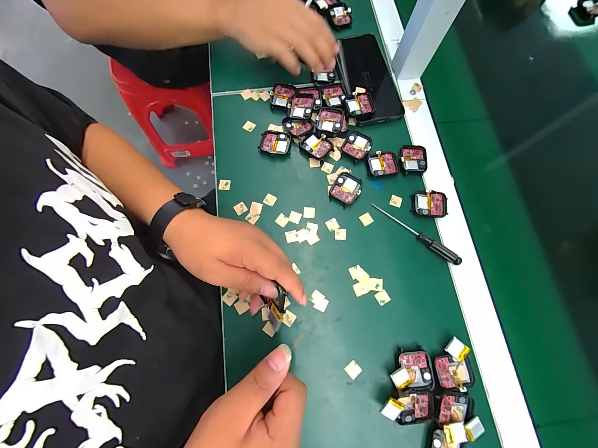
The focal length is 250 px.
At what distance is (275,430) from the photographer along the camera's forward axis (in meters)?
0.19

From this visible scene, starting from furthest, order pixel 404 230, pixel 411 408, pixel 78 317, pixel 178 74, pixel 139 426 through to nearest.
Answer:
pixel 178 74, pixel 404 230, pixel 411 408, pixel 139 426, pixel 78 317

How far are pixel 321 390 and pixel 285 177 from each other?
274 millimetres

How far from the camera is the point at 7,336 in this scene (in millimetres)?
147

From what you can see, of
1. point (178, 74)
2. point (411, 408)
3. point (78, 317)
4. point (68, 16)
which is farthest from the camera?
point (178, 74)

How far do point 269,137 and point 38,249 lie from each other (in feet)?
0.94

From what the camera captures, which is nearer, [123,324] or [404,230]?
[123,324]

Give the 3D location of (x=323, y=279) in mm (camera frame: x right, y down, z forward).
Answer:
(32, 72, 325)

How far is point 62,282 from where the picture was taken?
0.579 ft

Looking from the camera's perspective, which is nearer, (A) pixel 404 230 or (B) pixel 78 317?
(B) pixel 78 317

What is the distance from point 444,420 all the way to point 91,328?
0.35 m

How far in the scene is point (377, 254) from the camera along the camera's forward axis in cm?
33.4

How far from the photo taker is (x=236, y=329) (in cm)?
30.7

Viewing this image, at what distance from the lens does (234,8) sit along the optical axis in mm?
344

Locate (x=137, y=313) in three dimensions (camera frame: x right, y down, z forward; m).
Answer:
(-0.151, 0.084, 0.235)

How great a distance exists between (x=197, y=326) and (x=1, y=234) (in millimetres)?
185

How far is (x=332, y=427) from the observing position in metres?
0.28

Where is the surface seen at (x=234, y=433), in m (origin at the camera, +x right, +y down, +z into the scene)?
(-0.048, 0.156, 0.186)

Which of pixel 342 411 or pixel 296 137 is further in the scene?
pixel 296 137

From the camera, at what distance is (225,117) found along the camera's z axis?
1.285 feet

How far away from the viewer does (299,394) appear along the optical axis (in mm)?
204

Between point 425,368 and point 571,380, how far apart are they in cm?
79.3

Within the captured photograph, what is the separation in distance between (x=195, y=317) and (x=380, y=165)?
31.2 cm
